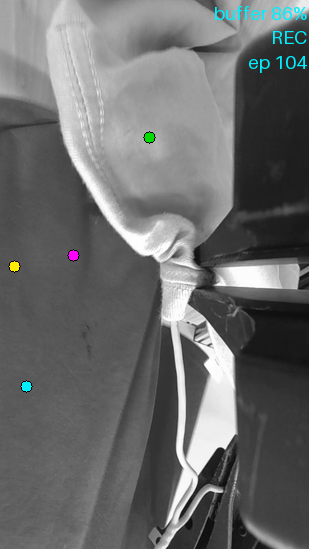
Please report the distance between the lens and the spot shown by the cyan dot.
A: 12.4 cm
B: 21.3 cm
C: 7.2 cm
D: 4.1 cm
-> B
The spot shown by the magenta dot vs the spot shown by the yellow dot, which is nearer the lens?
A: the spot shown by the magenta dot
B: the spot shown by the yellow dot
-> B
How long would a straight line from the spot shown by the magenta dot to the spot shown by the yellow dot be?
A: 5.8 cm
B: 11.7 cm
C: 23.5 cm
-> A
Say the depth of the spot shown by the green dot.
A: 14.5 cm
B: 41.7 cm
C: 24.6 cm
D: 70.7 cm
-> A
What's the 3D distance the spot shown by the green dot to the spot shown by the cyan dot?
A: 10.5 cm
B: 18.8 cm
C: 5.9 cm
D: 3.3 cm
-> B
